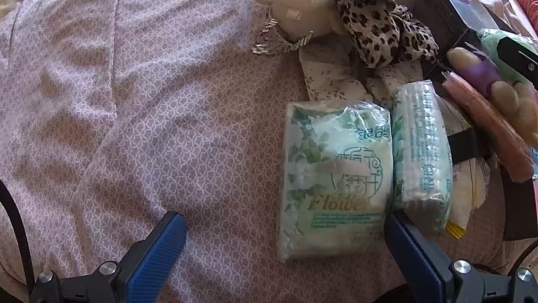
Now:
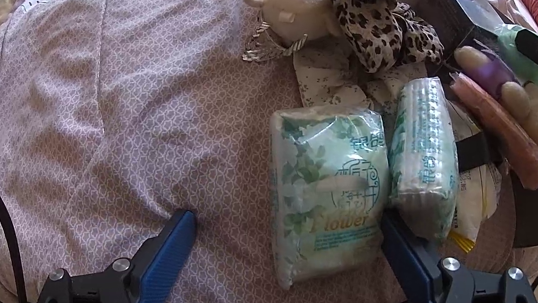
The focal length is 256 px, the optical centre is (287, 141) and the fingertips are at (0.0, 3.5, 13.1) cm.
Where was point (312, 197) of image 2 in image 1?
[313, 176]
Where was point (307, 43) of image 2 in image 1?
[312, 39]
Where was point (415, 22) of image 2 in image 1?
[412, 23]
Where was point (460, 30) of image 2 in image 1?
[454, 32]
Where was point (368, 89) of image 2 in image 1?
[367, 84]
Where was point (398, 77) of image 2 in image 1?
[395, 75]
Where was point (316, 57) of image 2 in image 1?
[319, 53]
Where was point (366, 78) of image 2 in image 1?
[366, 73]
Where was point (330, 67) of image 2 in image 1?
[332, 61]
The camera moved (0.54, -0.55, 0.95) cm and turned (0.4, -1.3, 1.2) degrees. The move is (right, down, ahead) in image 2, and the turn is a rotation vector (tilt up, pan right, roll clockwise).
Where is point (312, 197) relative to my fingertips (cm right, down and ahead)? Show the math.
Match in image 1: (313, 176)
Lens distortion: small
With the camera's turn undone = (313, 176) rotated by (-0.4, 1.3, -1.2) degrees = (320, 177)
Disparity in y = 177 - 197 = -20 px
Pixels from centre = 177 - 141 = 36 px
Depth = (focal length × move down - pixels from centre × move ahead) / disparity = (256 × (-0.55) - 36 × 0.95) / (-20) = (-140.8 - 34.2) / (-20) = -175 / (-20) = 8.8 cm
Right of the camera = (x - centre x) × depth / focal length = (312 - 287) × 8.8 / 256 = 0.9 cm
Down from the camera = (y - centre y) × depth / focal length = (197 - 141) × 8.8 / 256 = 1.9 cm
From the fingertips = (right, down, depth) - fingertips = (0.9, 1.9, 8.8) - (0.0, 3.5, 13.1) = (0.9, -1.6, -4.3) cm
Is that point where the fingertips would close? no
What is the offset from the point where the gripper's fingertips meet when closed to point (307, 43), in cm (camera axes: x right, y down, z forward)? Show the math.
Match in image 1: (312, 39)
Lens distortion: small
With the camera's turn undone = (312, 39) rotated by (-0.4, 1.3, -1.2) degrees = (316, 40)
Disparity in x = 316 - 307 = 9 px, too small to triangulate
Depth by eye ≈ 13.9 cm
Right of the camera ≈ 1.1 cm
Down from the camera ≈ -5.6 cm
From the fingertips = (right, down, depth) - fingertips = (1.1, -5.6, 13.9) - (0.0, 3.5, 13.1) = (1.1, -9.1, 0.8) cm
Is that point where the fingertips would close? no
